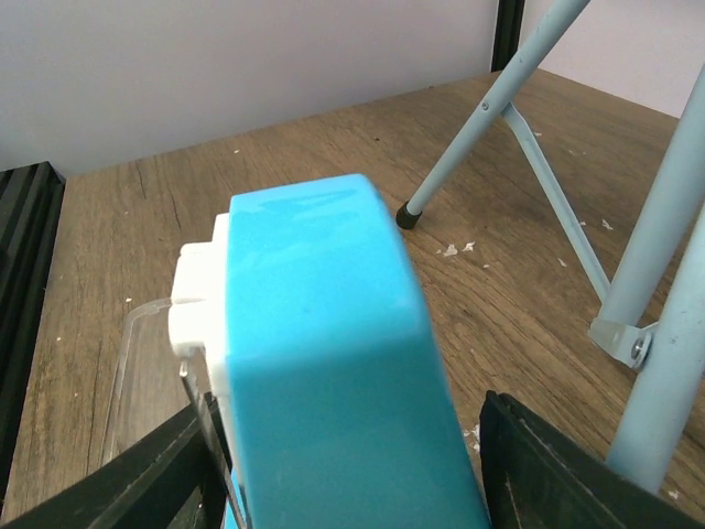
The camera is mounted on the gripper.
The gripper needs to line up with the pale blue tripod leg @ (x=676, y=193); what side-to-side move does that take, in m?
0.133m right.

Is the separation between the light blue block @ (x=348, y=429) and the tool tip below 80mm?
Yes.

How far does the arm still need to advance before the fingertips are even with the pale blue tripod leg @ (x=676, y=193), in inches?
4.0in.

